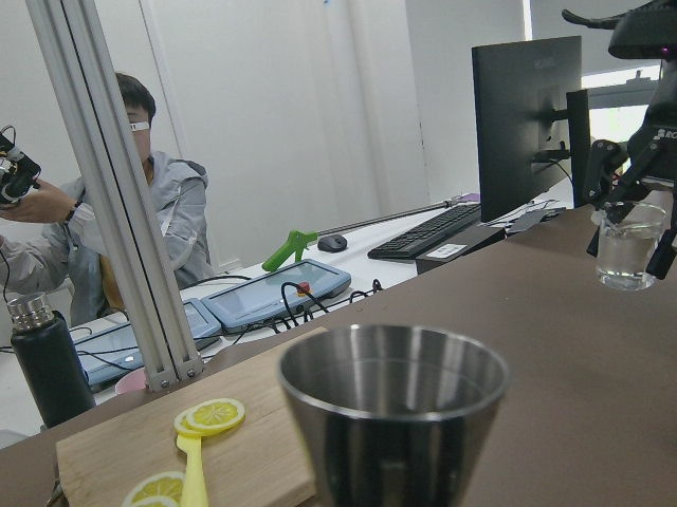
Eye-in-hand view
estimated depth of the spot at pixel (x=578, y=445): 403 millimetres
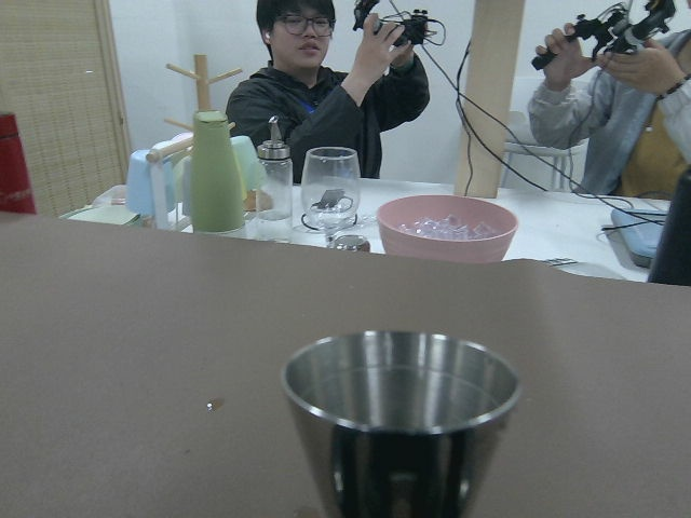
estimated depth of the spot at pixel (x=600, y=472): 297 millimetres
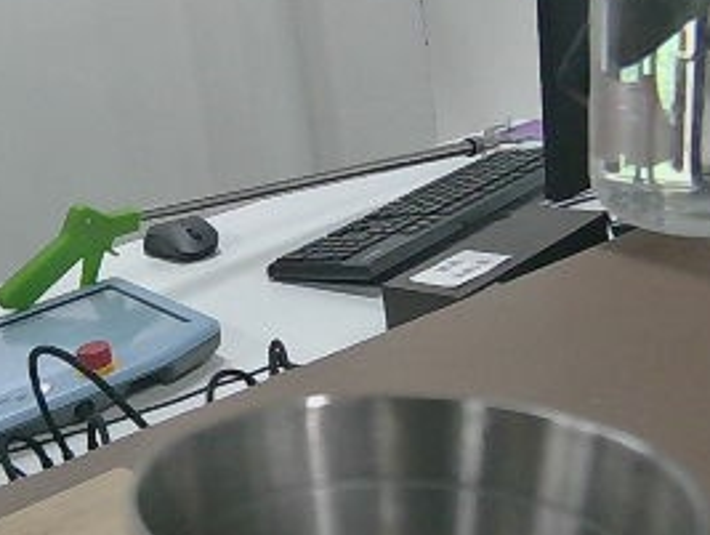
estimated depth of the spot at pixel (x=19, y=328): 1161 millimetres
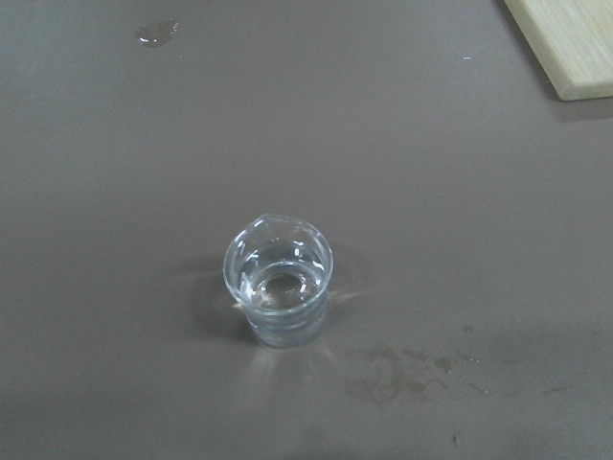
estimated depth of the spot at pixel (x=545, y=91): 335 millimetres
